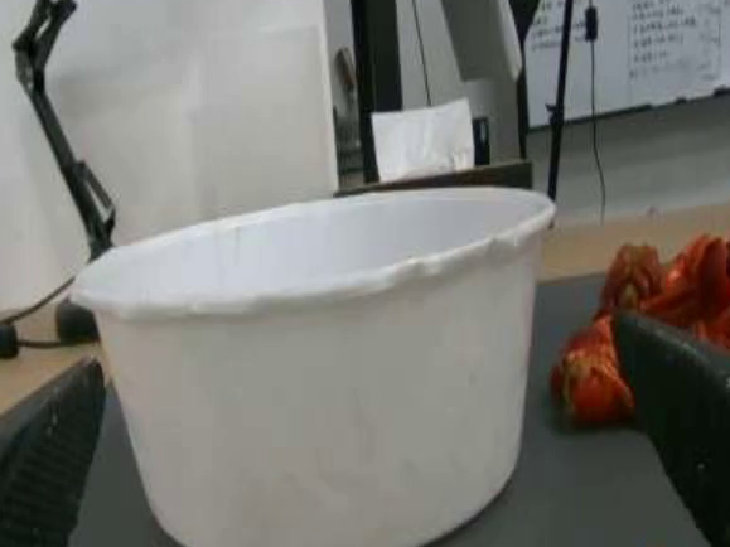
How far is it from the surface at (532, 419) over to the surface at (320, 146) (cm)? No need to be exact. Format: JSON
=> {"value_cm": 63}
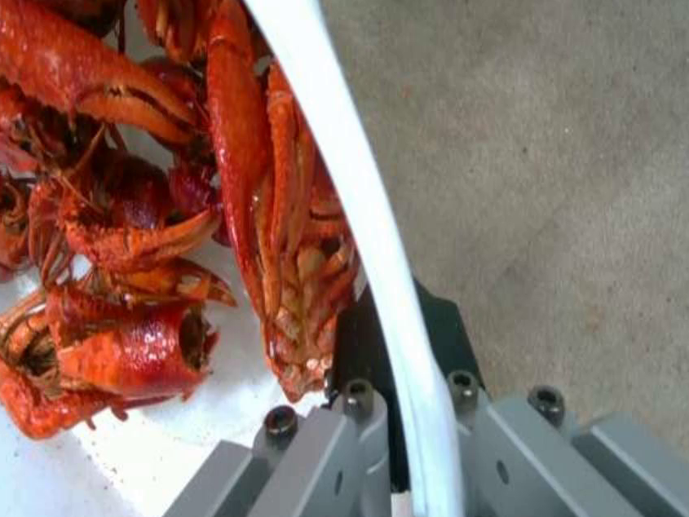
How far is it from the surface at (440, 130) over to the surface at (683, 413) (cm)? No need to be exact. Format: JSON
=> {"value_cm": 53}
